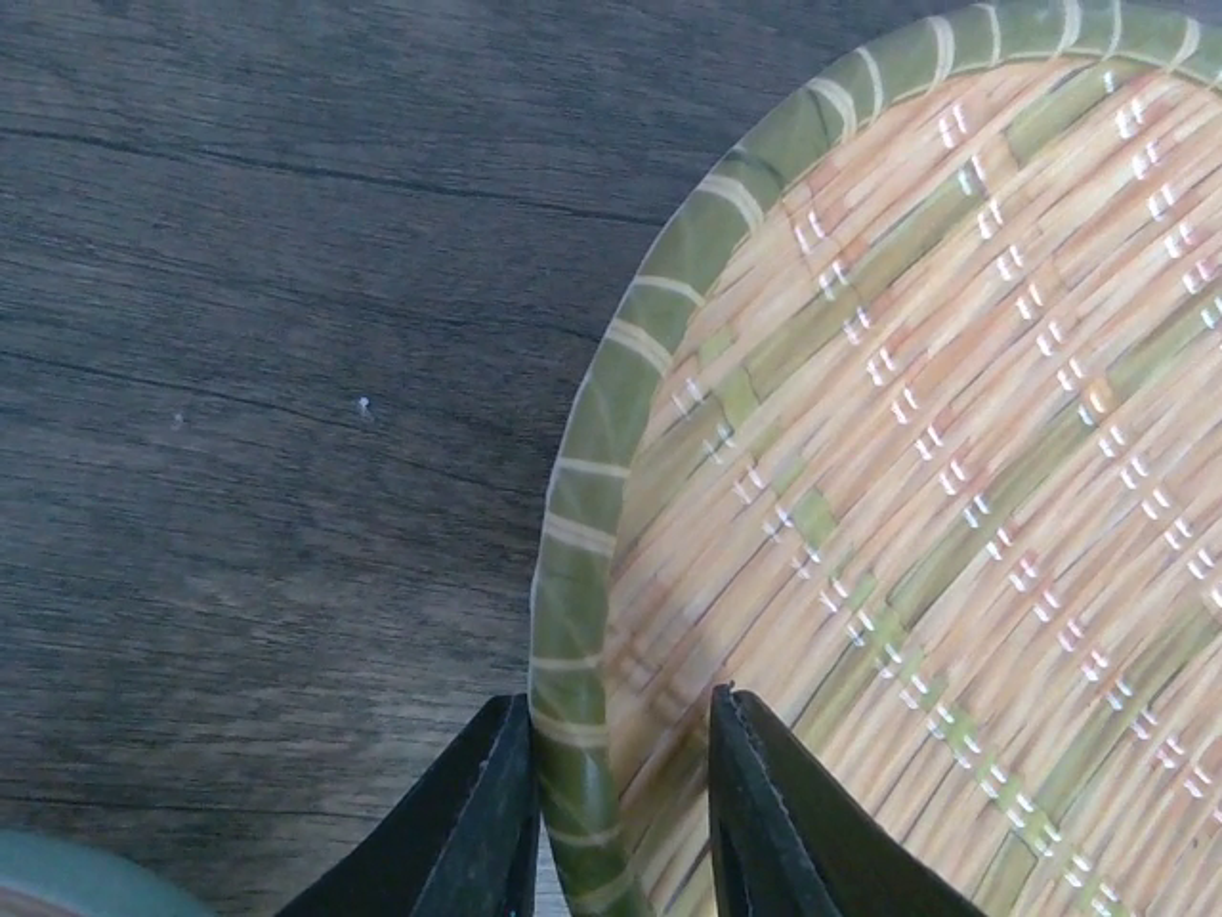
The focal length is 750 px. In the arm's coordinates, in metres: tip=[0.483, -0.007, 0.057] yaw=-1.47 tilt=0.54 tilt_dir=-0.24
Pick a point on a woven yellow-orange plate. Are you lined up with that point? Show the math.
Woven yellow-orange plate: pixel (888, 476)
Where the gripper would land: (623, 737)
Offset right in the image ≈ 0.050 m
Offset up in the image ≈ 0.034 m
Image right, in the arm's axes = (cos(yaw), sin(yaw)) = (cos(-1.47), sin(-1.47)) = (0.101, -0.995)
Image up, in the arm's axes = (-sin(yaw), cos(yaw)) = (0.995, 0.101)
Move = offset right × image right + offset up × image up = 0.050 × (0.101, -0.995) + 0.034 × (0.995, 0.101) = (0.039, -0.046) m
Goal = tip + move = (0.483, -0.007) + (0.039, -0.046) = (0.522, -0.053) m
Distance to move = √(0.039² + (-0.046)²) = 0.060 m
Lined up (within 0.02 m)? 0.060 ≥ 0.02, so no
